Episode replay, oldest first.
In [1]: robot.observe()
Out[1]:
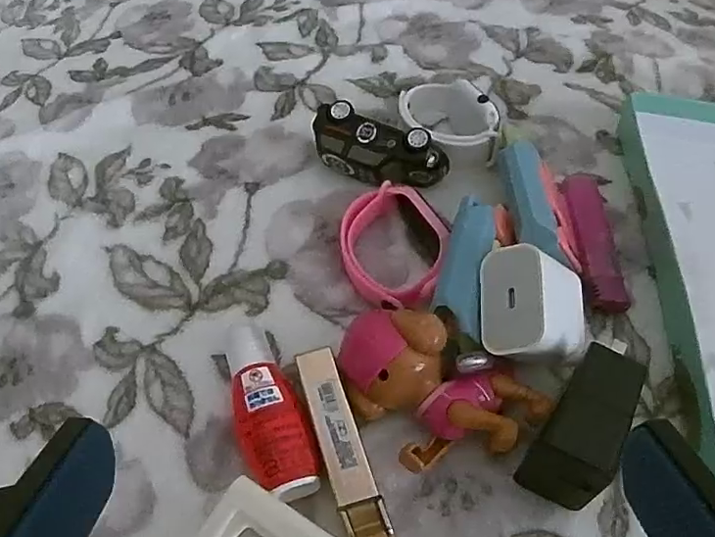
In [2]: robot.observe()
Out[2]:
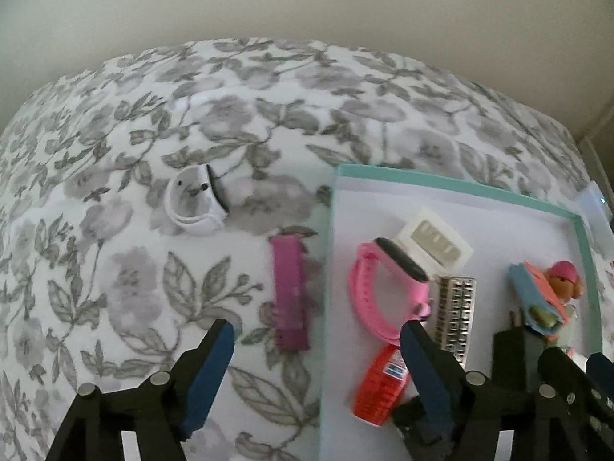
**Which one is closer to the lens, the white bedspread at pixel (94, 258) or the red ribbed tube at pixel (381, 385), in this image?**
red ribbed tube

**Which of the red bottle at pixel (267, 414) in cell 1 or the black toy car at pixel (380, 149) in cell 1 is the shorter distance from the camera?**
red bottle

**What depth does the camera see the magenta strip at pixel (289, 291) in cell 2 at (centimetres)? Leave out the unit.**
18.1

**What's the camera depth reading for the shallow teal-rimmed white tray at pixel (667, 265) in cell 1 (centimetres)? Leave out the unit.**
25.5

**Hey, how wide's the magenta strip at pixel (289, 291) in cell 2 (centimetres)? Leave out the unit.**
2.0

